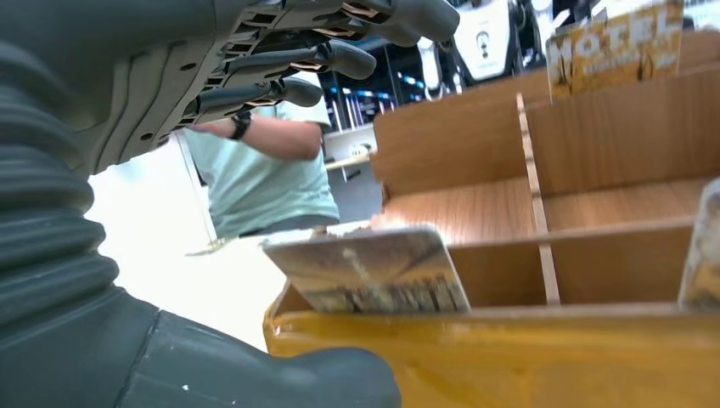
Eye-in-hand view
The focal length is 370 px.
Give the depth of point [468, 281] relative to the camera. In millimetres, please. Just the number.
134
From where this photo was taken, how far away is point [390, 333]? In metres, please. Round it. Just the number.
0.11
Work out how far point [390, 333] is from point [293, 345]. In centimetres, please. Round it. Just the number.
4
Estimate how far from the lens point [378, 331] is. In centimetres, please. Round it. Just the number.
11
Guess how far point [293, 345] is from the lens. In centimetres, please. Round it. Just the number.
13
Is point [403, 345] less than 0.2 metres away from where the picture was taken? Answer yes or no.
Yes
